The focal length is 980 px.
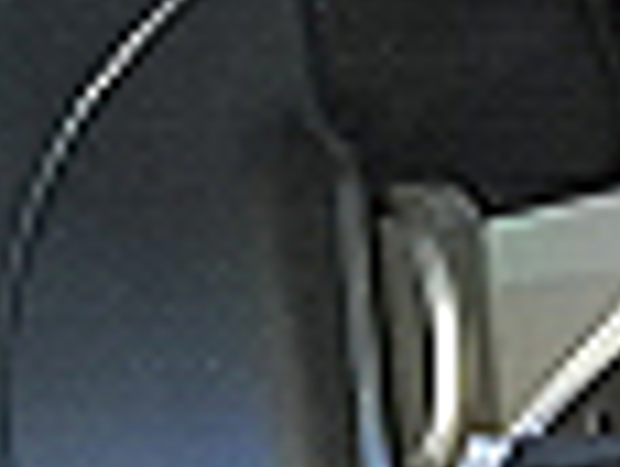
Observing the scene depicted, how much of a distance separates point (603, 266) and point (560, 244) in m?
0.019

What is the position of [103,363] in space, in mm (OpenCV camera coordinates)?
(-84, 53, 393)

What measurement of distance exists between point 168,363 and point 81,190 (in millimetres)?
82

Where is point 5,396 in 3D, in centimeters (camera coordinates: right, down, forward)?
(-12.0, 6.5, 38.0)

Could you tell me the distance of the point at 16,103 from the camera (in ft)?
1.360

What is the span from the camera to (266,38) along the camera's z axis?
0.455 meters

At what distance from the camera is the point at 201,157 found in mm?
430

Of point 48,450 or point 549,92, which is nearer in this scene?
point 48,450

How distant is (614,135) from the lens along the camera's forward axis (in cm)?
52.5

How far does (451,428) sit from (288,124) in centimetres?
16.8

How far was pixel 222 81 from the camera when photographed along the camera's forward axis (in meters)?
0.443

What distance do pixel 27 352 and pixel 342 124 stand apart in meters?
0.189

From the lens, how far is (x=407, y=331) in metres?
0.368

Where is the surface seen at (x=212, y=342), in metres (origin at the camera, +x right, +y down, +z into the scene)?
(-0.041, 0.046, 0.408)

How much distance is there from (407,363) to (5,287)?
0.163 meters

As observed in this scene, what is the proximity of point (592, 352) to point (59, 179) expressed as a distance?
0.763ft

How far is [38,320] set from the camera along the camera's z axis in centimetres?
39.2

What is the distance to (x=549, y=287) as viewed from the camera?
29.8 centimetres

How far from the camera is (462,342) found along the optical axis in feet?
1.101
